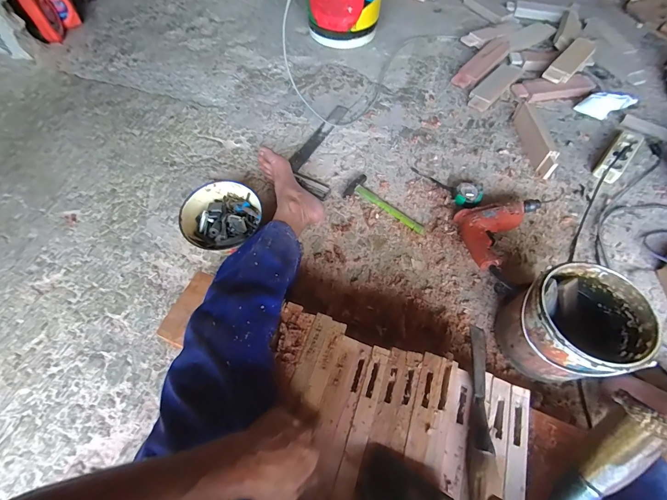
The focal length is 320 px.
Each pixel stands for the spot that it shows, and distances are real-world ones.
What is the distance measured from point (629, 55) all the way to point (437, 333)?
51.66 inches

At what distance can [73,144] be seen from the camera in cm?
95.1

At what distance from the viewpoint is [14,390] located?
613mm

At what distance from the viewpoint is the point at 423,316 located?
2.322ft

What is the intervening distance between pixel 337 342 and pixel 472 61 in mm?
1130

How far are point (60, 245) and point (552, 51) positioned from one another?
64.84 inches

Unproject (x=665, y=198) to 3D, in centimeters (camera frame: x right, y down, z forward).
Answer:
(87.6, -13.6, 84.1)

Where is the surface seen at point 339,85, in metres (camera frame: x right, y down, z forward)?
(0.020, -0.565, 1.096)

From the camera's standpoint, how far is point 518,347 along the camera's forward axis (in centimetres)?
60.8

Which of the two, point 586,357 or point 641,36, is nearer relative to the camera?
point 586,357

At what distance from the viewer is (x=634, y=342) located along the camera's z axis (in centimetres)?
54.0

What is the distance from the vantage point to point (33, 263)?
2.466ft

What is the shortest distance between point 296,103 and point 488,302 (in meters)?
0.835

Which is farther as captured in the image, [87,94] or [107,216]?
[87,94]

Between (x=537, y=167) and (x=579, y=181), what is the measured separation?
118 millimetres

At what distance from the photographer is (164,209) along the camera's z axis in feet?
2.747

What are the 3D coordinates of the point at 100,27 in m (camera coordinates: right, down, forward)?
(-0.935, -0.891, 1.281)

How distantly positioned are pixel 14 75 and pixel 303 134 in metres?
1.073

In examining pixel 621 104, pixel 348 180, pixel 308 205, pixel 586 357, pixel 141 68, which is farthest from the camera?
pixel 141 68

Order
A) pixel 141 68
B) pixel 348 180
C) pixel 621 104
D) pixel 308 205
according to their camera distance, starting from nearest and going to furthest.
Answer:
1. pixel 308 205
2. pixel 348 180
3. pixel 621 104
4. pixel 141 68

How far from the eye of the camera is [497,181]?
88.0cm

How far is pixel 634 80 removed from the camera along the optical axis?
109.7cm

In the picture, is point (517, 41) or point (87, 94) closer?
point (87, 94)
